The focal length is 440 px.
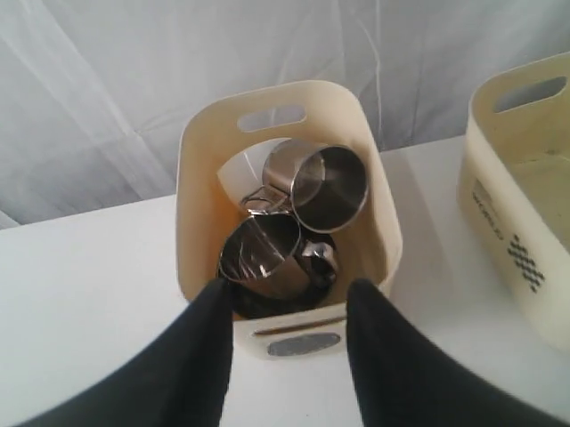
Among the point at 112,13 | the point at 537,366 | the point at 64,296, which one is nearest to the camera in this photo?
the point at 537,366

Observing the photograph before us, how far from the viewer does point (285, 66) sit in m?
0.52

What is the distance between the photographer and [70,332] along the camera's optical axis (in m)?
0.50

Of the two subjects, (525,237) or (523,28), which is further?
(523,28)

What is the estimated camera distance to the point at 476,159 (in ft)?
1.33

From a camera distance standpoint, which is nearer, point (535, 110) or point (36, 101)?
point (535, 110)

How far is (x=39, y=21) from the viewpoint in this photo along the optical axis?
452 mm

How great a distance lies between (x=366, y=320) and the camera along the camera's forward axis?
96 millimetres

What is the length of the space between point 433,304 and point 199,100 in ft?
1.18

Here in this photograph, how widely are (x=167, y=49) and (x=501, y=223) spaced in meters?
0.39

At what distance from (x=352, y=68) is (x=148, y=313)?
375mm

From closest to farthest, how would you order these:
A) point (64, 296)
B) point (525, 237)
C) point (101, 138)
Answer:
1. point (525, 237)
2. point (64, 296)
3. point (101, 138)

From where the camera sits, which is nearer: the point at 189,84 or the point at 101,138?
the point at 189,84

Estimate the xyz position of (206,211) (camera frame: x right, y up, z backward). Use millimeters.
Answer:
(-79, -18, -445)

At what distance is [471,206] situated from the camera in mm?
454

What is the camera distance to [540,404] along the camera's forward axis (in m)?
0.38

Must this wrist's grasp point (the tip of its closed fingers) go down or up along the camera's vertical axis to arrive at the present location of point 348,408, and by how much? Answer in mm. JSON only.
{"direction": "down", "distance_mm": 164}

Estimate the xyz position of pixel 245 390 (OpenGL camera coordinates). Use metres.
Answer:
(-0.038, -0.192, -0.428)

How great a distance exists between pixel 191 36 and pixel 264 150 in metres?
0.15

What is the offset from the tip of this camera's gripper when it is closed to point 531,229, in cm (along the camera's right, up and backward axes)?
(19.0, 0.4, -22.4)

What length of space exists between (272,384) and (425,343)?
378mm

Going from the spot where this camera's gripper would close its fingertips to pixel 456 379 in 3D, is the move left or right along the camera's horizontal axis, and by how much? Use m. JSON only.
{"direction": "right", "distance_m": 0.027}

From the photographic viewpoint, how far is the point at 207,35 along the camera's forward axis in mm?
481

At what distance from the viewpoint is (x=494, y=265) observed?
45.0cm

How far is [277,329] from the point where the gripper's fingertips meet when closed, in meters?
0.24

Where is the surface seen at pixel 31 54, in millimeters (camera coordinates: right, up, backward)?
(-274, 151, -480)

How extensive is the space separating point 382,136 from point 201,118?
0.30 meters
